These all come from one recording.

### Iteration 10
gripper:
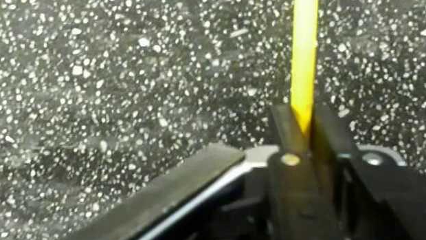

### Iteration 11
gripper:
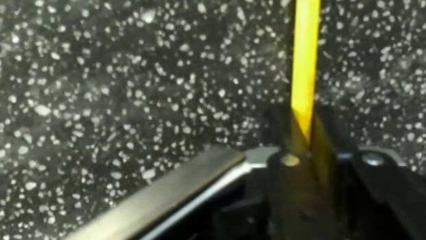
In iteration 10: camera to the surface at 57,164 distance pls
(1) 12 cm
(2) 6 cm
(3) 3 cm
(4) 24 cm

(4)

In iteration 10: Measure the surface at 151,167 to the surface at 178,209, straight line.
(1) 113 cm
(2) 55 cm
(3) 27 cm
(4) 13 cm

(4)

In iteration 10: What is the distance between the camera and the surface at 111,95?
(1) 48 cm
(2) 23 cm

(2)

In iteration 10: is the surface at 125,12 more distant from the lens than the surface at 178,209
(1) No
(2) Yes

(2)

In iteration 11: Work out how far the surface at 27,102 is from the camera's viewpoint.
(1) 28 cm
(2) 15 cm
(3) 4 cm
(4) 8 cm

(2)

